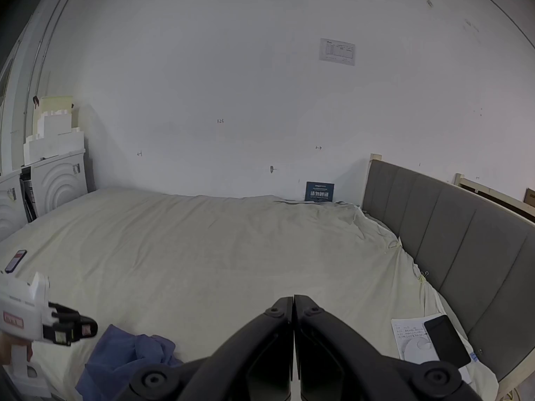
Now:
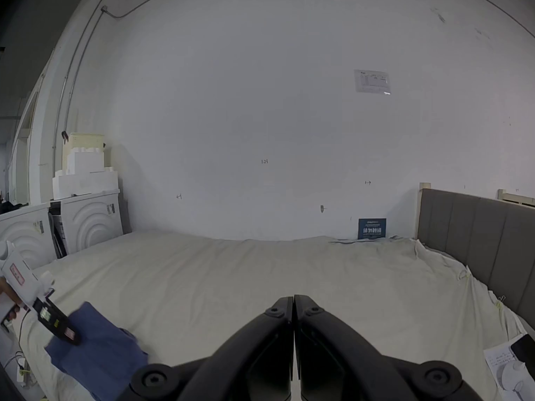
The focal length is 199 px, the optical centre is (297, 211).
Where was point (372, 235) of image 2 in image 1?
[318, 198]
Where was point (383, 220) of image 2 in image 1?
[331, 186]
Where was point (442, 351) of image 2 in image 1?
[347, 311]
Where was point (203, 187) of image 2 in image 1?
[161, 144]
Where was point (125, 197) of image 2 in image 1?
[90, 156]
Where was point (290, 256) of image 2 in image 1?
[233, 212]
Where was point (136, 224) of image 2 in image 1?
[100, 181]
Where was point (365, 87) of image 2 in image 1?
[328, 56]
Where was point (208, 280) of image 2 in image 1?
[155, 231]
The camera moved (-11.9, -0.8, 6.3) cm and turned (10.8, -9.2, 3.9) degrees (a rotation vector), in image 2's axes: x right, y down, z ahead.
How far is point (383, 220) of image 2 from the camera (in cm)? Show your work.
Same point in image 1: (331, 186)
Lens distortion: too large to triangulate
Depth by eye ~ 115.0 cm
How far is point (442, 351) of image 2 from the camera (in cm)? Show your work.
Same point in image 1: (347, 311)
Lens distortion: too large to triangulate
Depth by eye ~ 28.7 cm
